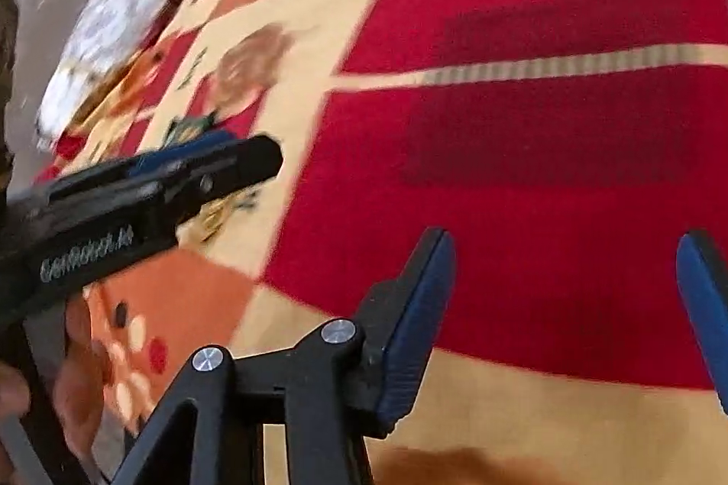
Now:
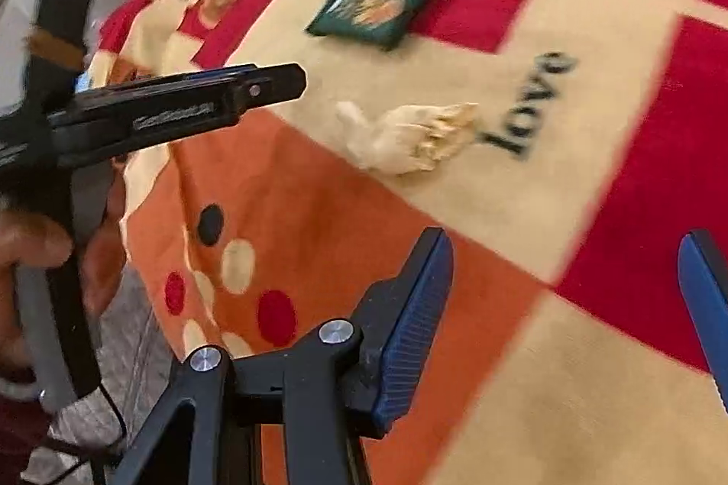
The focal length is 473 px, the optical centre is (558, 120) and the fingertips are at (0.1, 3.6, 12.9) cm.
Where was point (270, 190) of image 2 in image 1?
[148, 274]
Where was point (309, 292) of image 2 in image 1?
[175, 331]
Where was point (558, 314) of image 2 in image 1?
[261, 297]
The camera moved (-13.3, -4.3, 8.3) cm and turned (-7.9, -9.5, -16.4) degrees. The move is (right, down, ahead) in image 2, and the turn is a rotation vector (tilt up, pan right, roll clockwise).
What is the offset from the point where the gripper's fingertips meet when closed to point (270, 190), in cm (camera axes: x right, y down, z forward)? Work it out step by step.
In image 1: (148, 274)
Lens distortion: too large to triangulate
Estimated depth: about 22.5 cm
Right of the camera: about -15.9 cm
Down from the camera: about 3.9 cm
Offset = (right, down, depth) - fingertips = (-15.9, 3.9, 22.5) - (0.1, 3.6, 12.9) = (-16.0, 0.3, 9.6) cm
Is that point where the fingertips would close? no
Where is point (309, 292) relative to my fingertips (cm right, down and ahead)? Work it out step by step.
In image 1: (175, 331)
Lens distortion: too large to triangulate
Estimated depth: about 18.4 cm
Right of the camera: about -11.4 cm
Down from the camera: about 7.9 cm
Offset = (right, down, depth) - fingertips = (-11.4, 7.9, 18.4) - (0.1, 3.6, 12.9) = (-11.5, 4.3, 5.5) cm
Is that point where the fingertips would close? no
